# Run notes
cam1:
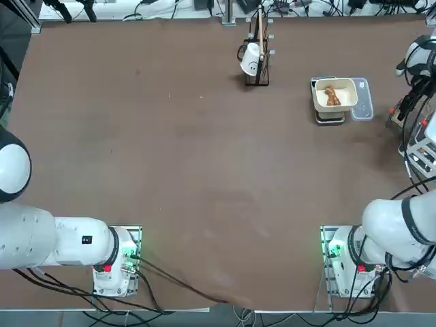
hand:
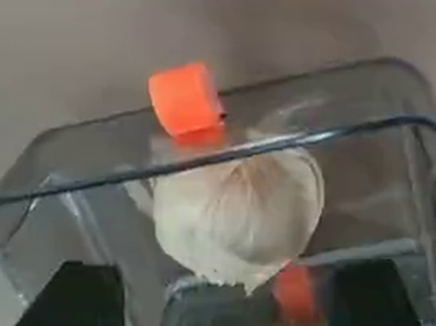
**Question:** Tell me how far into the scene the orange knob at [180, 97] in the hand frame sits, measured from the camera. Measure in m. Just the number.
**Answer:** 0.163

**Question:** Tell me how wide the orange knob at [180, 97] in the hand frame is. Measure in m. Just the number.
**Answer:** 0.017

